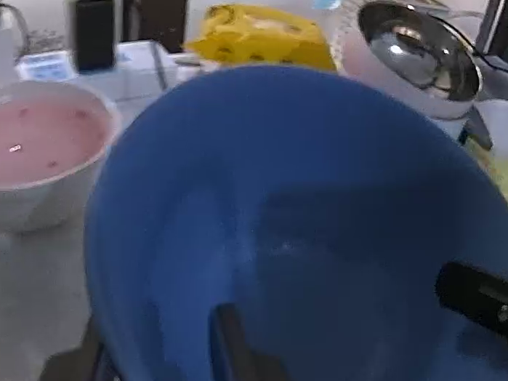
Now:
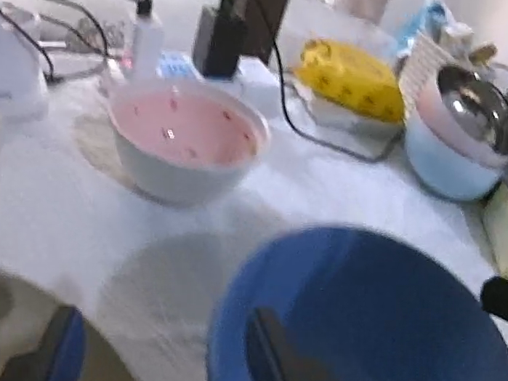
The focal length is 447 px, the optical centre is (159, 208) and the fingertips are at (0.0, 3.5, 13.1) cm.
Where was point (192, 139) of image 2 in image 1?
[47, 148]
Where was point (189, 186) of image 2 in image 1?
[36, 206]
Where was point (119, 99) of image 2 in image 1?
out of view
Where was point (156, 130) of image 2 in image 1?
out of view
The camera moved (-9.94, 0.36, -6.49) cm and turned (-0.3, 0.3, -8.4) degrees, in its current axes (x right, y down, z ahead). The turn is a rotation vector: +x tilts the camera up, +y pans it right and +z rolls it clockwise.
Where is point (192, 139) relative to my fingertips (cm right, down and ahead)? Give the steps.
Match in image 1: (47, 148)
Lens distortion: small
With the camera's turn undone = (47, 148) rotated by (0.3, -0.3, 8.4) degrees = (55, 130)
Disparity in x = 55 - 192 = -137 px
Pixels from centre = 55 - 159 = -104 px
Depth = (focal length * move right - pixels from centre * move ahead) / disparity = (447 * (-9.94) - (-104) * (-6.49)) / (-137) = (-4443.18 - 674.96) / (-137) = -5118.14 / (-137) = 37.4 cm
Right of the camera = (x - centre x) * depth / focal length = (192 - 159) * 37.4 / 447 = 2.8 cm
Down from the camera = (y - centre y) * depth / focal length = (139 - 208) * 37.4 / 447 = -5.8 cm
From the fingertips = (right, down, depth) - fingertips = (2.8, -5.8, 37.4) - (0.0, 3.5, 13.1) = (2.8, -9.3, 24.3) cm
Between the fingers? no
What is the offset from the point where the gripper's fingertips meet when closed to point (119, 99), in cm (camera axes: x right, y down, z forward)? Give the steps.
Match in image 1: out of view, so can't triangulate
Depth ≈ 32.5 cm
Right of the camera ≈ -3.0 cm
Down from the camera ≈ -8.1 cm
From the fingertips = (right, down, depth) - fingertips = (-3.0, -8.1, 32.5) - (0.0, 3.5, 13.1) = (-3.0, -11.6, 19.4) cm
Between the fingers? no
